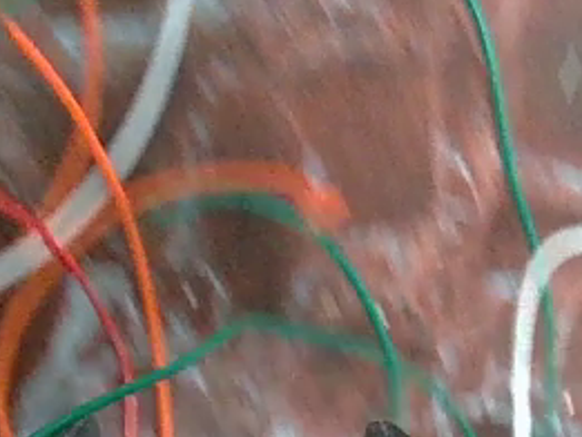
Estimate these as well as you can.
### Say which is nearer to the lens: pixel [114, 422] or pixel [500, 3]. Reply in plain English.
Out of pixel [114, 422] and pixel [500, 3], closest to the camera is pixel [114, 422].

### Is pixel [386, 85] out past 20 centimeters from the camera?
No

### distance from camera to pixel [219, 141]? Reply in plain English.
Judging by eye, pixel [219, 141] is 15.4 centimeters from the camera.

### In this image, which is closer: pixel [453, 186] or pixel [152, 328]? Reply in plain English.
Between pixel [453, 186] and pixel [152, 328], the one more in the foreground is pixel [152, 328].

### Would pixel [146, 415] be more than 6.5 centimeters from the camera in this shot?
Yes

